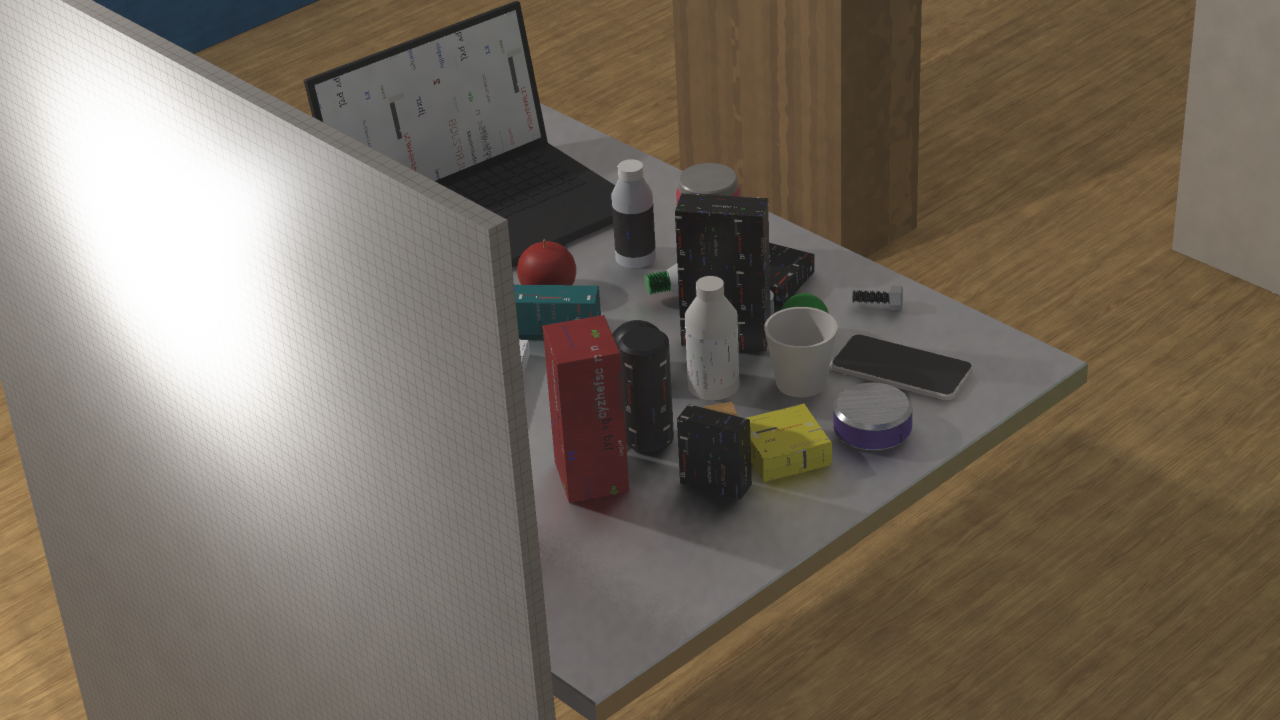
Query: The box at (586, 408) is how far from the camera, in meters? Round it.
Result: 2.4 m
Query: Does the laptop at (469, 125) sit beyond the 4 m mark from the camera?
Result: No
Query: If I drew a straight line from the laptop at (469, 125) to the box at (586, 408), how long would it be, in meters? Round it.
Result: 0.7 m
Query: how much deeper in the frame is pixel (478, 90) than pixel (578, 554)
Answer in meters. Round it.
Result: 0.6 m
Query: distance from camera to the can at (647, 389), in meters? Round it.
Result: 2.4 m
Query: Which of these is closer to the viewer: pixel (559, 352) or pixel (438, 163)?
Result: Pixel (559, 352)
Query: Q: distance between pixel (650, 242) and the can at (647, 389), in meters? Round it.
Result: 0.4 m
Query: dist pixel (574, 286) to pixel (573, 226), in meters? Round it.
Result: 0.2 m
